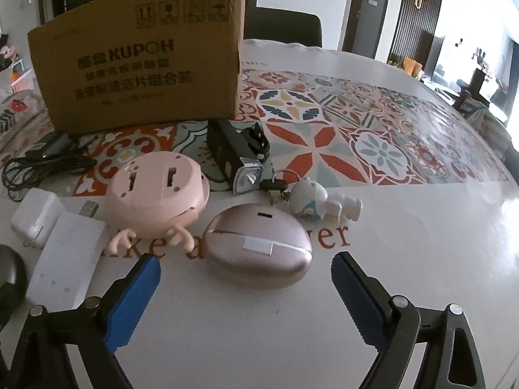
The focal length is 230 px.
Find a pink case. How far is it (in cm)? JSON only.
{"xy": [258, 246], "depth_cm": 11.2}
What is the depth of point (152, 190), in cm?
12.4
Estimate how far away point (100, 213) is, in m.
0.15
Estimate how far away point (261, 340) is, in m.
0.10
